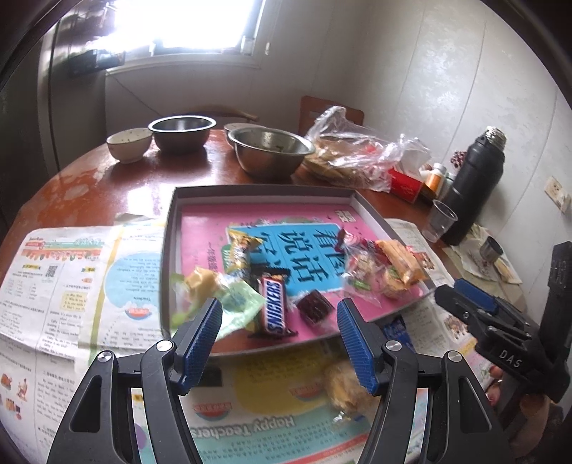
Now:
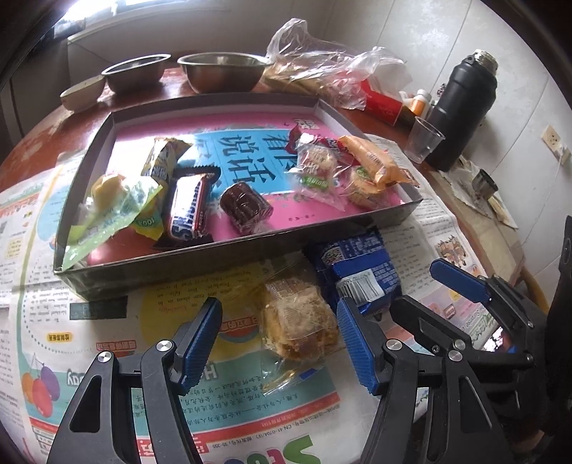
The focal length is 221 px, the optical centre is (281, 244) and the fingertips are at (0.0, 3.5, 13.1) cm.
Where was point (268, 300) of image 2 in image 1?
[335, 374]
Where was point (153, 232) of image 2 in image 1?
[250, 326]
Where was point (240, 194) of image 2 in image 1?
[314, 300]
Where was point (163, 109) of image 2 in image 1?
[223, 193]
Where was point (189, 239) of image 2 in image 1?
[281, 334]
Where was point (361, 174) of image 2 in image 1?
[393, 273]
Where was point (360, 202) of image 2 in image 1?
[390, 295]
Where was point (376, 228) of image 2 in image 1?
[401, 316]
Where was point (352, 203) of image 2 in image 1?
[385, 297]
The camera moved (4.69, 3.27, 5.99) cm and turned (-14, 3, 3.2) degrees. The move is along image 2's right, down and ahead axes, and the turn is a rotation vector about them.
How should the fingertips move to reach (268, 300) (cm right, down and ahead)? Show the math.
Same point in image 1: (335, 374)
Lens distortion: too large to triangulate
Estimated depth ≈ 11.4 cm
Right of the camera = (x - centre x) * depth / focal length = (268 - 281) * 11.4 / 221 = -0.7 cm
Down from the camera = (y - centre y) * depth / focal length = (300 - 244) * 11.4 / 221 = 2.9 cm
From the fingertips = (right, down, depth) - fingertips = (-0.7, 2.9, 11.4) - (0.0, 3.5, 13.1) = (-0.7, -0.6, -1.7) cm
Between the fingers? yes
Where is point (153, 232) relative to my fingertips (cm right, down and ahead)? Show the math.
Same point in image 1: (250, 326)
Lens distortion: too large to triangulate
Estimated depth ≈ 12.1 cm
Right of the camera ≈ -7.9 cm
Down from the camera ≈ -0.7 cm
From the fingertips = (right, down, depth) - fingertips = (-7.9, -0.7, 12.1) - (0.0, 3.5, 13.1) = (-7.9, -4.2, -1.0) cm
Between the fingers? no
